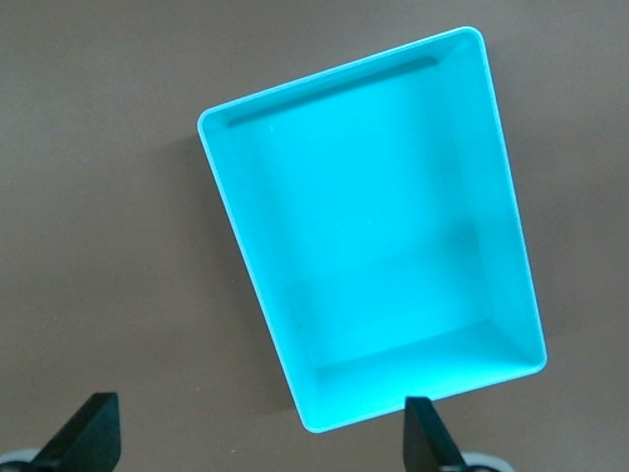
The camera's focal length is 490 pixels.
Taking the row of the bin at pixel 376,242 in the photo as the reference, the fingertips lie below it.
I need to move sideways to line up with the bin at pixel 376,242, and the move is 10 centimetres to the right.
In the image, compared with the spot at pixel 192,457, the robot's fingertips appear higher.
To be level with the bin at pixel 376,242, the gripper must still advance 37 centimetres.
